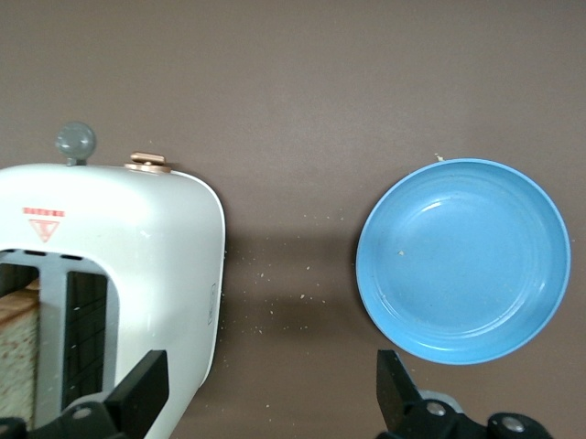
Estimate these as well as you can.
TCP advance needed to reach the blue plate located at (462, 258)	19 cm
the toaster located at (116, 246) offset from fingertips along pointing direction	4 cm
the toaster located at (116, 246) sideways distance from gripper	Left 9 cm
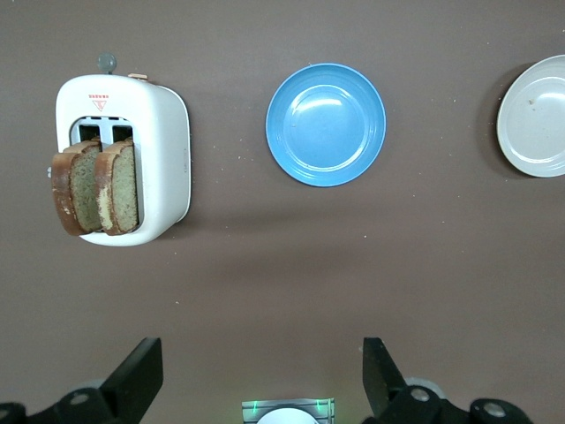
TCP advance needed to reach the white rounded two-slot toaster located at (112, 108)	27 cm
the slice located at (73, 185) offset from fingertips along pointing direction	22 cm
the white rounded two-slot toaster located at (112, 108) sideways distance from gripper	Left 20 cm
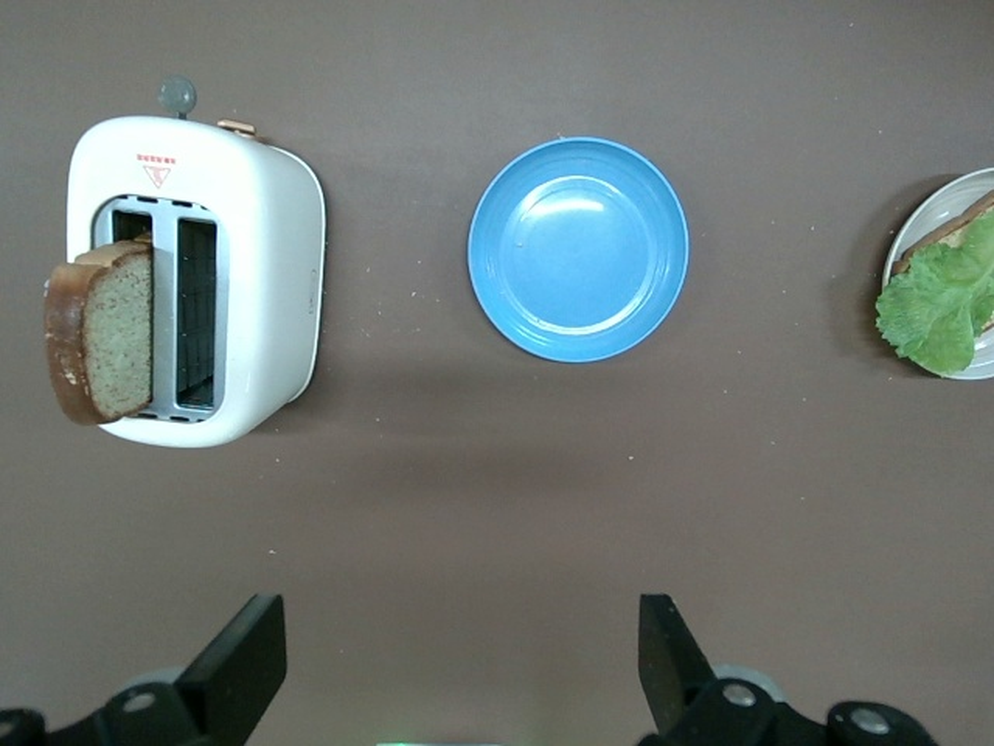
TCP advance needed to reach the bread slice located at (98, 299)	19 cm
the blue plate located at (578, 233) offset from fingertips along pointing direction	40 cm
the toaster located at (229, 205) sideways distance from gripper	Left 17 cm
